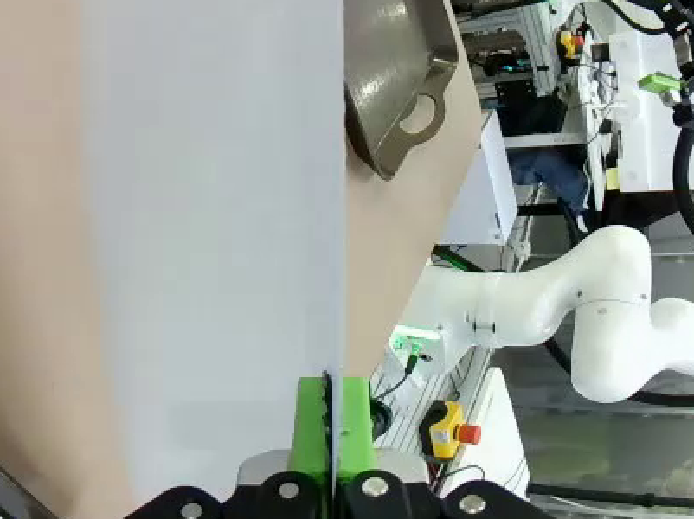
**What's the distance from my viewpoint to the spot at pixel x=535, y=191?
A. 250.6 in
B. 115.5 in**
B

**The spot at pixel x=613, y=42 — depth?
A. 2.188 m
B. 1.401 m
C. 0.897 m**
A

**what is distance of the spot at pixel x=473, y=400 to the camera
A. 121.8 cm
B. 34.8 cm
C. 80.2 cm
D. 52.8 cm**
A

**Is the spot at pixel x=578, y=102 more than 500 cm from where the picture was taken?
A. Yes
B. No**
B

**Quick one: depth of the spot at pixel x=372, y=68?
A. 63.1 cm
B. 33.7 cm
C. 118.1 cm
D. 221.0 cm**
A

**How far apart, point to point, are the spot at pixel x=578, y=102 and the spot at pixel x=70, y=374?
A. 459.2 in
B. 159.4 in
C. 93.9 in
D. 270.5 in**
C

